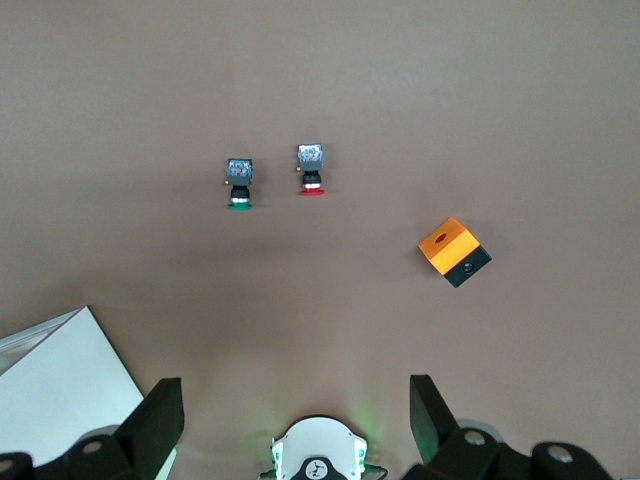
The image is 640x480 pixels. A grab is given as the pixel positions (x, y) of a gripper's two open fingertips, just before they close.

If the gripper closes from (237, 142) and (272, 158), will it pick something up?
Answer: No

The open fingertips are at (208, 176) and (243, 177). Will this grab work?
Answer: No

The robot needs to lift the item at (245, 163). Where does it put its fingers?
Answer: [[224, 181], [258, 184]]

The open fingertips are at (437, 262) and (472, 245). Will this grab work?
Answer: No

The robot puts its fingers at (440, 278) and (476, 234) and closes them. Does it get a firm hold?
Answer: Yes

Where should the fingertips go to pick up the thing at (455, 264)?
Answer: [[428, 265], [482, 242]]

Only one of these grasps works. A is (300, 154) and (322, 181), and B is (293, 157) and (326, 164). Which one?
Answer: B

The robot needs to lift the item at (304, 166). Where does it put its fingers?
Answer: [[294, 168], [328, 168]]

